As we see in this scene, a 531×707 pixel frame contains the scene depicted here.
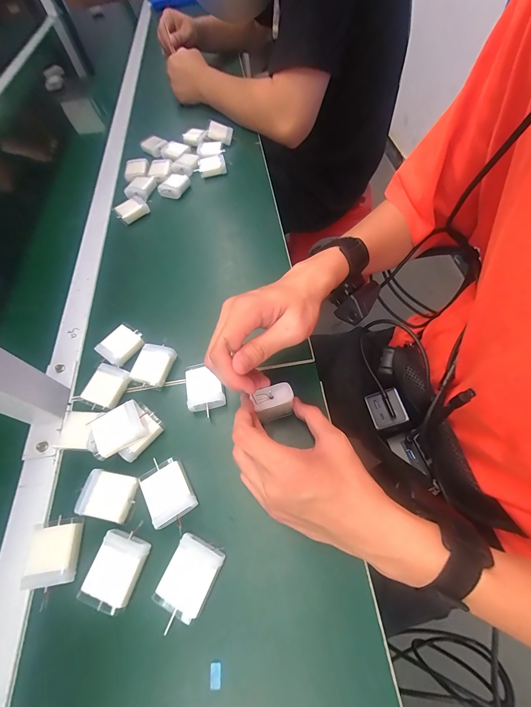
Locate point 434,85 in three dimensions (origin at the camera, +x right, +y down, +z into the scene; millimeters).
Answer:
(803, -1275, 1390)

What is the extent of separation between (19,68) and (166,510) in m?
1.567

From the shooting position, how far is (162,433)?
318 millimetres

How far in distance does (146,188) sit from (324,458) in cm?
55.9

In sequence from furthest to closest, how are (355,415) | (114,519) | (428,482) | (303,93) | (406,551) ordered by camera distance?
(303,93) > (355,415) > (428,482) > (114,519) > (406,551)

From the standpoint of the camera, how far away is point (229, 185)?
1.813 feet

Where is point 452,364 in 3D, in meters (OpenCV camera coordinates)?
(0.225, 0.013, 0.349)

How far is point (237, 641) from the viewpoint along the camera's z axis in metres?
0.232

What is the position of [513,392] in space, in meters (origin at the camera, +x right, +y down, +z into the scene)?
(0.209, 0.033, 0.244)

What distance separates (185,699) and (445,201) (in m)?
0.520

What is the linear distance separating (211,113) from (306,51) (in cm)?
26.6

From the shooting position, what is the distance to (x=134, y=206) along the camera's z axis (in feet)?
1.661

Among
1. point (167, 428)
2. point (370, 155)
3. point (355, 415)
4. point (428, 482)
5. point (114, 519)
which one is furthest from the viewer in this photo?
point (370, 155)

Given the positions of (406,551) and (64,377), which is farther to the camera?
(64,377)

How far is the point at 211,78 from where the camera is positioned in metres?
0.666

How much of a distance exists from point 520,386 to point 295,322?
0.191m

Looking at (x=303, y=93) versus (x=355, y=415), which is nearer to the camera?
(x=355, y=415)

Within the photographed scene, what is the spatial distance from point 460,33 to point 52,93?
1.654 metres

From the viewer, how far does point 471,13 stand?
4.046 feet

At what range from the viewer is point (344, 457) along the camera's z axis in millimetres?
243

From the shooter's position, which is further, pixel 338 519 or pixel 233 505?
pixel 233 505

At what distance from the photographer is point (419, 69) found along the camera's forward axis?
1.344 metres

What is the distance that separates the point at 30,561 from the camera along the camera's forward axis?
0.846 ft
